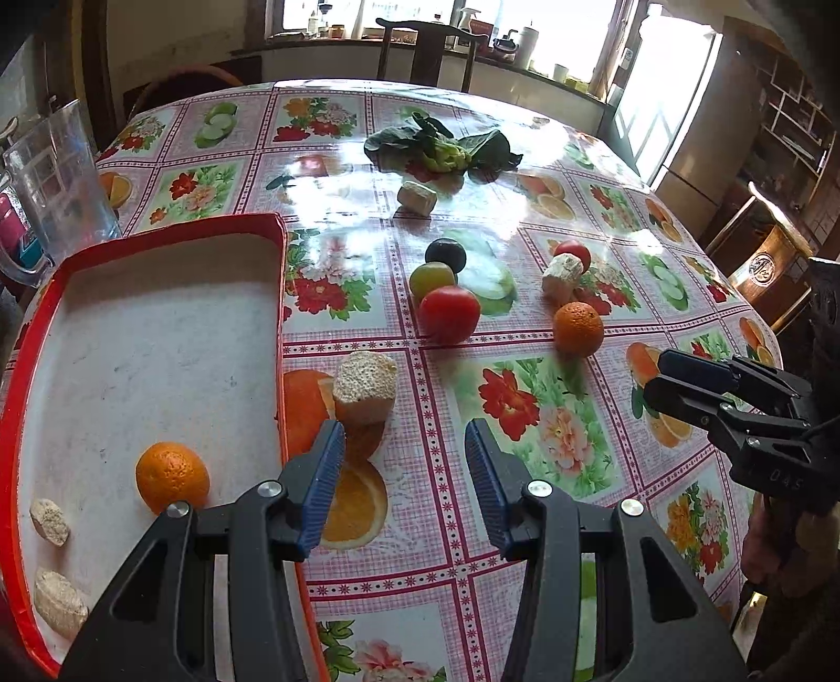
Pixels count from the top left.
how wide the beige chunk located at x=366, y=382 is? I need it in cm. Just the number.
2.6
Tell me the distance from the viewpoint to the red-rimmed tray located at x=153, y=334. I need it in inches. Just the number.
6.1
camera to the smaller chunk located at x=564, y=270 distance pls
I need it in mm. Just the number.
205
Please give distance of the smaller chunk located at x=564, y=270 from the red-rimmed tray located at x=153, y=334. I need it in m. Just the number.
0.276
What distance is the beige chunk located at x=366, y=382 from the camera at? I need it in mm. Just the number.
132
